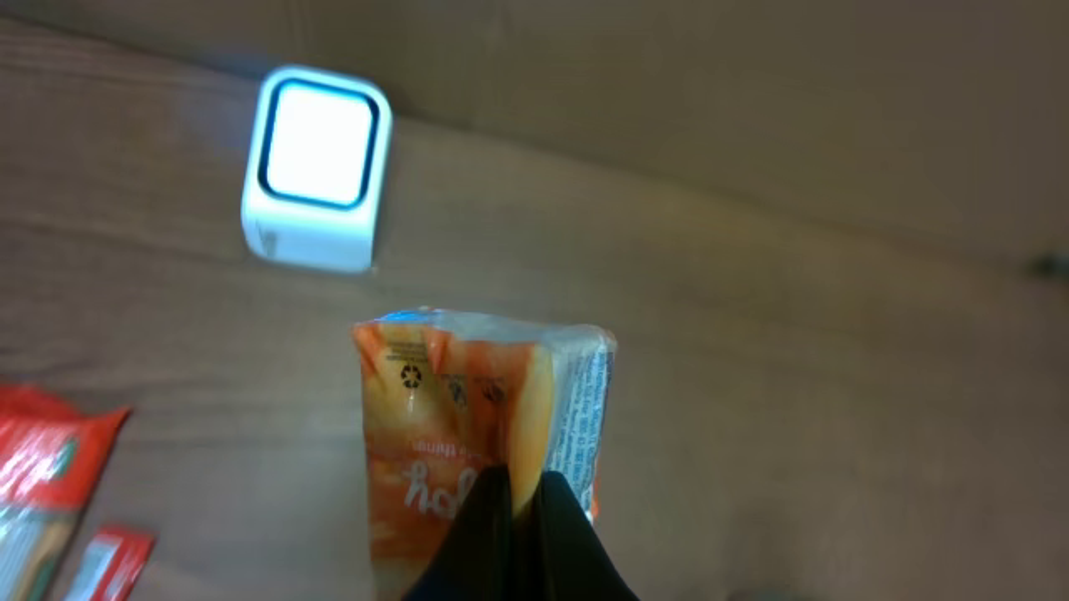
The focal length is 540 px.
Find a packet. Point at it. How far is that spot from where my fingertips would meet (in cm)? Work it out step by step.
Where the fingertips would meet: pixel (528, 497), depth: about 9.5 cm
Packet: pixel (485, 383), depth: about 9.0 cm
Ahead = object depth - fingertip depth = 9.0 - 9.5 = -0.5 cm
Right of the fingertips: about -0.7 cm
Down from the fingertips: about -2.1 cm
Distance = sqrt(ahead^2 + right^2 + down^2) = sqrt((-0.5)^2 + (-0.7)^2 + (-2.1)^2) = 2.3 cm
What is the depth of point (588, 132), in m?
0.488
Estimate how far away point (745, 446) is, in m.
0.464
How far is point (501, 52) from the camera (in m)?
0.415
